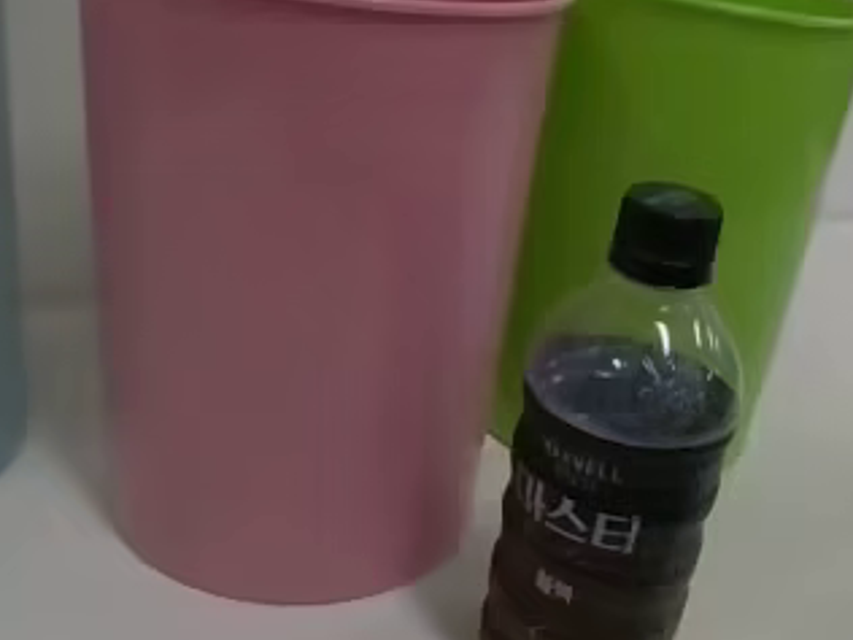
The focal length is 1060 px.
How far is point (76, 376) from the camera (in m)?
0.501
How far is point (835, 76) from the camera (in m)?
0.430
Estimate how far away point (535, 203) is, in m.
0.460
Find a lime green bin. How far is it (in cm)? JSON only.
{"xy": [703, 101], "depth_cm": 41.3}
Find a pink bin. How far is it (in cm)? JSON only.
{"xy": [295, 238], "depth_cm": 32.1}
